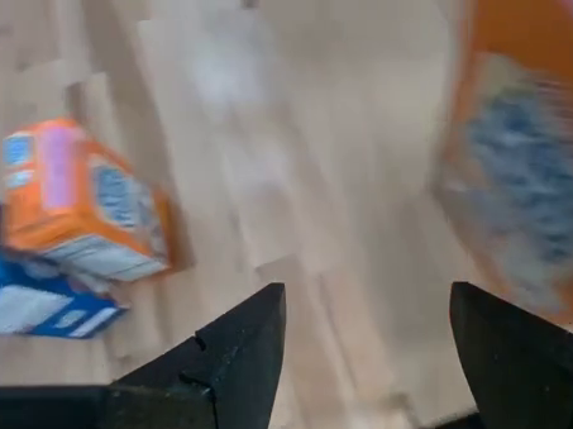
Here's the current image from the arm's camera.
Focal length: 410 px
width of the orange box at (86, 217) = 9.0 cm
